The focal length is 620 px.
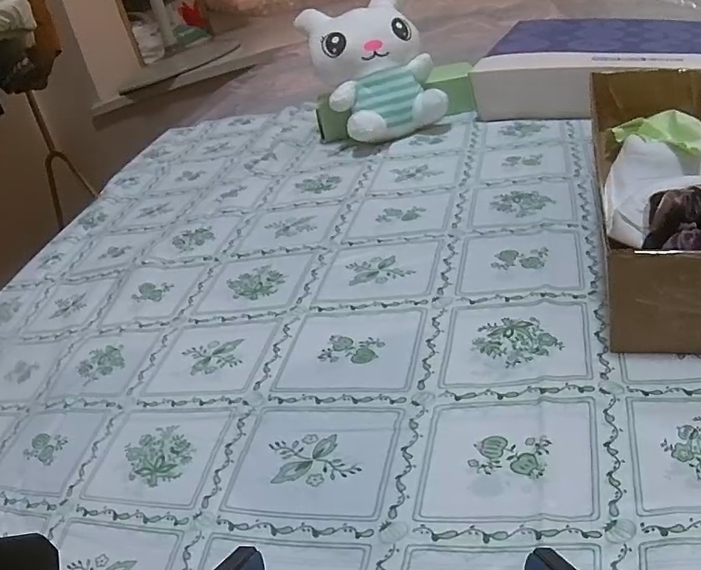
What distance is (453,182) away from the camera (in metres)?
0.548

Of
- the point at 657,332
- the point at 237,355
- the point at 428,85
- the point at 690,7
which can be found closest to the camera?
the point at 657,332

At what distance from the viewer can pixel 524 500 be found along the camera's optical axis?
0.256 meters

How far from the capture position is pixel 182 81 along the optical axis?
5.400 feet

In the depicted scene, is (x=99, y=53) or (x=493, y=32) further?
(x=99, y=53)

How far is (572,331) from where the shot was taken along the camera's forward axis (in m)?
0.344

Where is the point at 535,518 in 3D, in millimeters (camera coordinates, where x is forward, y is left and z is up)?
(247, -80, -99)

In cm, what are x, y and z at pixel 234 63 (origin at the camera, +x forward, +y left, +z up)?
(159.9, 31.3, 60.7)

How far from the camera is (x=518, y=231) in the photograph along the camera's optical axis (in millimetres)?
448

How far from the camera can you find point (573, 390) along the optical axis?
303 millimetres

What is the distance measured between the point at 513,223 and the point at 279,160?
328 mm

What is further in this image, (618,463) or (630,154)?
(630,154)

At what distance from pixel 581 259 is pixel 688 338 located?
4.48 inches

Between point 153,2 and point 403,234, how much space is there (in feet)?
5.183

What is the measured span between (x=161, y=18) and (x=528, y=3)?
3.557 ft

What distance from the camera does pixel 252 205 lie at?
61.5cm

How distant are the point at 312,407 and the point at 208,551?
101 millimetres

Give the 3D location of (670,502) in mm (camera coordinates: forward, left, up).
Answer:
(231, -138, -89)

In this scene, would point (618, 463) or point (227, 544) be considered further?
point (227, 544)

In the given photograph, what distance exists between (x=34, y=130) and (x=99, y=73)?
29.9 centimetres

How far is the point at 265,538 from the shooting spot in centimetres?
27.8

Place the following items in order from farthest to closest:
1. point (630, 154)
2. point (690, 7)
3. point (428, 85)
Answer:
1. point (690, 7)
2. point (428, 85)
3. point (630, 154)

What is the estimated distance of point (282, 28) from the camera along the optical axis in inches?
72.77
